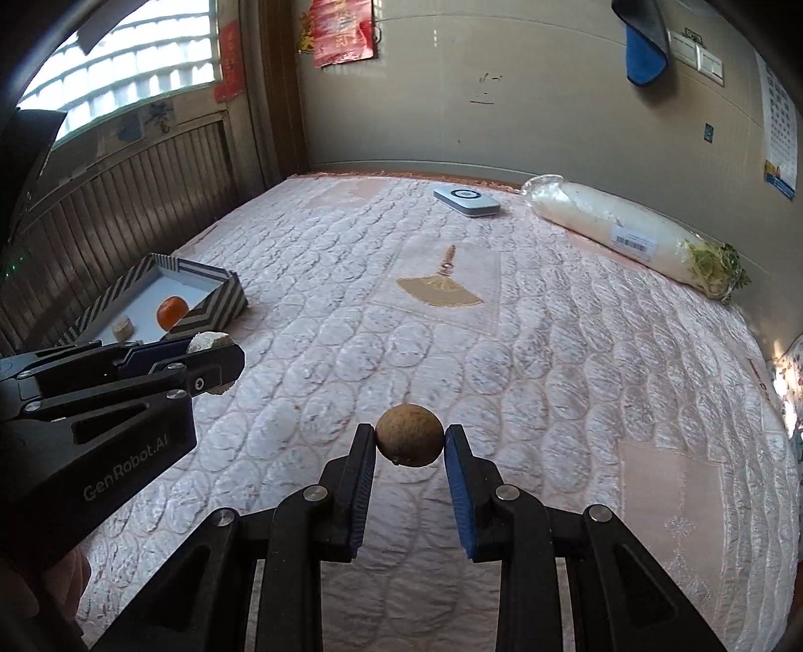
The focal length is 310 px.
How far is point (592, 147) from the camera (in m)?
0.469
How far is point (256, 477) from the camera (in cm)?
14.9
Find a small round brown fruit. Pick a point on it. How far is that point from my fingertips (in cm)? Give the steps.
Where the fingertips would meet: pixel (406, 441), depth ≈ 12.9 cm
Small round brown fruit: pixel (410, 435), depth ≈ 11.4 cm
Forward = object depth - fingertip depth = 11.4 - 12.9 = -1.5 cm
Right of the fingertips ≈ 0.2 cm
Down from the fingertips ≈ -0.7 cm
Distance = √(forward² + right² + down²) = √((-1.5)² + 0.2² + (-0.7)²) = 1.7 cm
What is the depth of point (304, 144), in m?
0.663
